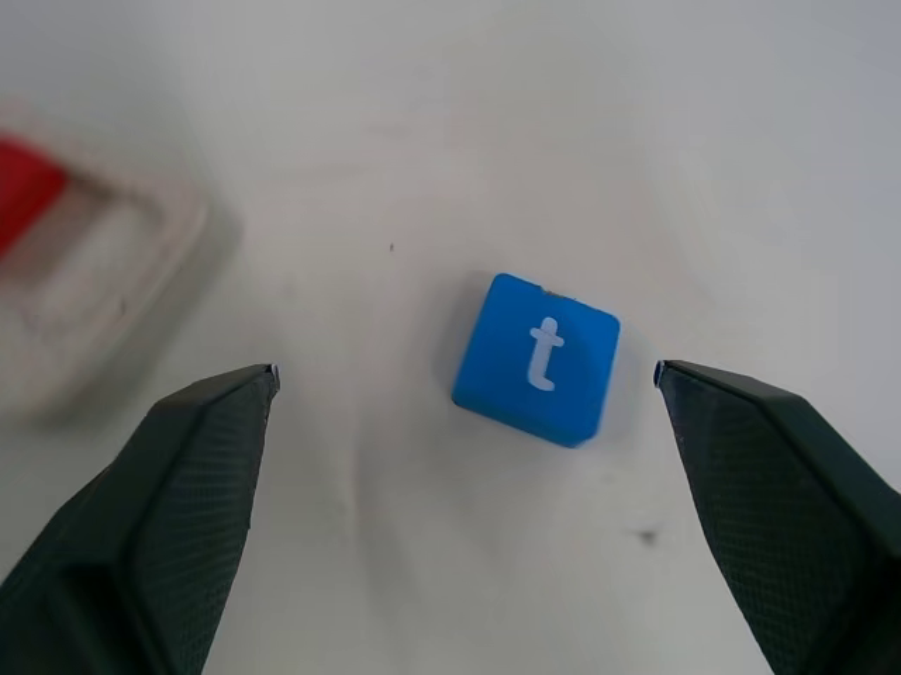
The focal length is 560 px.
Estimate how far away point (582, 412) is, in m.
0.13
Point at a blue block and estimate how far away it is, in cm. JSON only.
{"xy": [537, 366], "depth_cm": 13.0}
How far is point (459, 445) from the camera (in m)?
0.13
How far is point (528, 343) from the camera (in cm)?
13.2
